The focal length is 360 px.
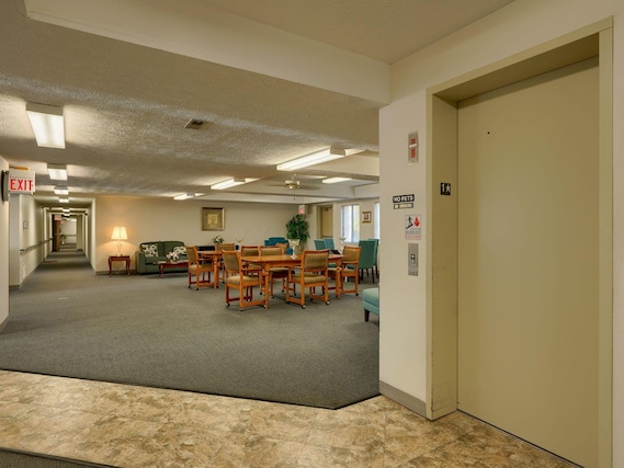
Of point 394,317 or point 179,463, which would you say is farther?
point 394,317

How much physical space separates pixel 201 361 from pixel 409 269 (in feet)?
7.29

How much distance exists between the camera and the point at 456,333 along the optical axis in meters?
2.53

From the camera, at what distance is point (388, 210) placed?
2694 millimetres

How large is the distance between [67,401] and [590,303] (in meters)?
3.46

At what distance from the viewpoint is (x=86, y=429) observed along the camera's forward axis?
7.52 ft

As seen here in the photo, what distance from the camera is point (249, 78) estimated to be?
2.26m

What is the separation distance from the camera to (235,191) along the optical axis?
9.22m

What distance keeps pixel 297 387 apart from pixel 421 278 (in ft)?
4.38

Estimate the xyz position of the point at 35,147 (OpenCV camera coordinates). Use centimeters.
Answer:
(-316, -99, 415)

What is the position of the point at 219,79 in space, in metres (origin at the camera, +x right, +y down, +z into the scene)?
(-0.58, -0.98, 2.29)

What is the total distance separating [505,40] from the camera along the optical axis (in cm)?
200

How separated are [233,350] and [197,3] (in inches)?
121

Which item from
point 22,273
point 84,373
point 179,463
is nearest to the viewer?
point 179,463

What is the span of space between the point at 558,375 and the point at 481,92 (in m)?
1.78

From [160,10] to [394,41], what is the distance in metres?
1.41

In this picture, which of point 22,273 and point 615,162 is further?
point 22,273

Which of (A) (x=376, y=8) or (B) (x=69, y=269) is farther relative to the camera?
(B) (x=69, y=269)

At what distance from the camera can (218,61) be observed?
2054 mm

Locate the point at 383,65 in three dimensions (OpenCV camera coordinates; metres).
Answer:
(0.53, -1.26, 2.70)

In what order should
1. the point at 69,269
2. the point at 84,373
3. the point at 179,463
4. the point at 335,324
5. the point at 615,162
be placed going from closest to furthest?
the point at 615,162, the point at 179,463, the point at 84,373, the point at 335,324, the point at 69,269

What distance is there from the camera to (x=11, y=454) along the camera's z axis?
2056 mm

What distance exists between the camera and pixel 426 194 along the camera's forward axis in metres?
2.38
